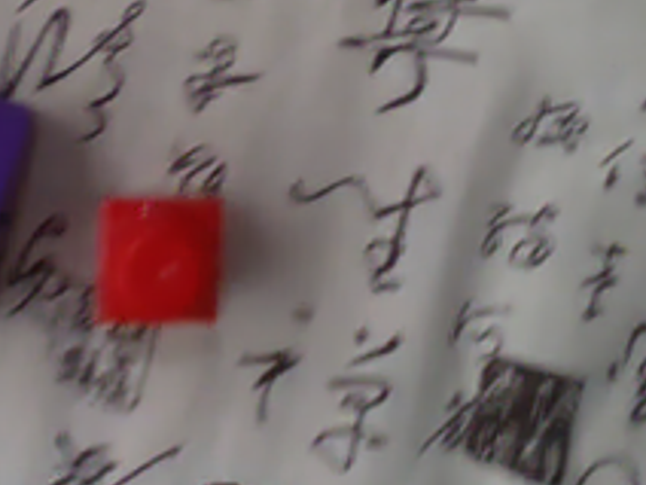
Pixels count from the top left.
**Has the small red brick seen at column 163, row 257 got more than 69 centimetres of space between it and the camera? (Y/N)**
N

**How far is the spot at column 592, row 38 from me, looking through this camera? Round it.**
Close to 38 centimetres.

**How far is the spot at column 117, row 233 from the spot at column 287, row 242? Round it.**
Estimated: 6 centimetres.

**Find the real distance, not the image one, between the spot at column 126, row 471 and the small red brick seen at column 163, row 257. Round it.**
My estimate is 8 centimetres.

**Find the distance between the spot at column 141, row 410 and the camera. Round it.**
38 centimetres.

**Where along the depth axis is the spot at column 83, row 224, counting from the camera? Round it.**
Somewhere near 37 centimetres.

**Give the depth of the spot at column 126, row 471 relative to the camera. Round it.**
That's 38 centimetres.

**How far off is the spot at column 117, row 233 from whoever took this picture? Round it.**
The camera is 33 centimetres from the spot at column 117, row 233.

